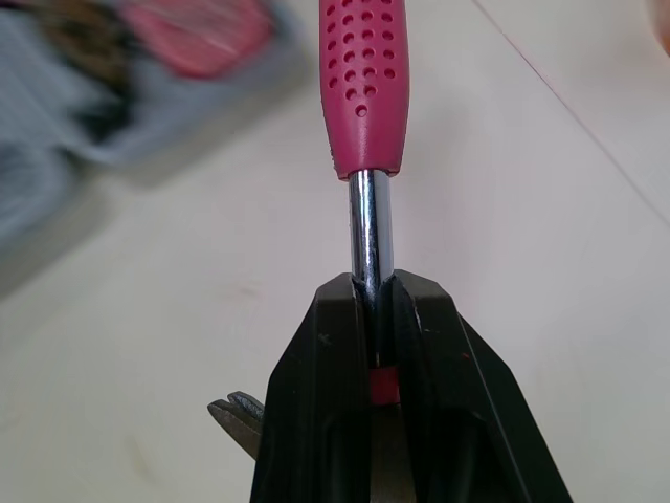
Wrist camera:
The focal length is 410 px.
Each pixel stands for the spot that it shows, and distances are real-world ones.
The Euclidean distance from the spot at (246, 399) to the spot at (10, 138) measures 17.0 cm.
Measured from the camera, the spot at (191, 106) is 19.3 cm away.
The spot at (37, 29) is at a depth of 18.7 cm.
